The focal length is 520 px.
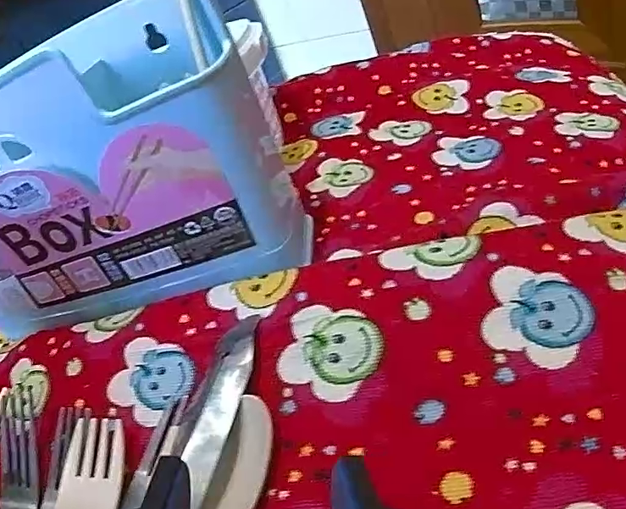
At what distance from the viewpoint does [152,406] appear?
0.190 metres

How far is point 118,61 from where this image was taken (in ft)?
0.738

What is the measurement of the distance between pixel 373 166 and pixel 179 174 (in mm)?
133

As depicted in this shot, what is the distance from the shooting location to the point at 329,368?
17.7 cm

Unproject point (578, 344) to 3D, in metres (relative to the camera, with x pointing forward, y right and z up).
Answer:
(0.151, 0.087, -0.026)

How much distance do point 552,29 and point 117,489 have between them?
1.350 m

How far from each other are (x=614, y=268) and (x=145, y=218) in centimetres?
18.4

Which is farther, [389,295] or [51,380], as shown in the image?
[51,380]

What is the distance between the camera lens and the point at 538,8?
3.648 feet

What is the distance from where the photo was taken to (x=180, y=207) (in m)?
0.208

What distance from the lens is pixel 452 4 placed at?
1178mm

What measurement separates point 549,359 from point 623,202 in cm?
10.3

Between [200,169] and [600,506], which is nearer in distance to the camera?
[600,506]

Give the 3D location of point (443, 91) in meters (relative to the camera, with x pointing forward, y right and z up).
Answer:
(0.333, 0.089, 0.111)

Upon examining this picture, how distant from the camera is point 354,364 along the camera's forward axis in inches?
6.87

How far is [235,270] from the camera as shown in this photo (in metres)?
0.228

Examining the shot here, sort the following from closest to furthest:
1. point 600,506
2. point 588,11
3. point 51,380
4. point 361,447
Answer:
1. point 600,506
2. point 361,447
3. point 51,380
4. point 588,11

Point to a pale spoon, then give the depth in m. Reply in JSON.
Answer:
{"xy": [230, 487], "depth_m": 0.147}
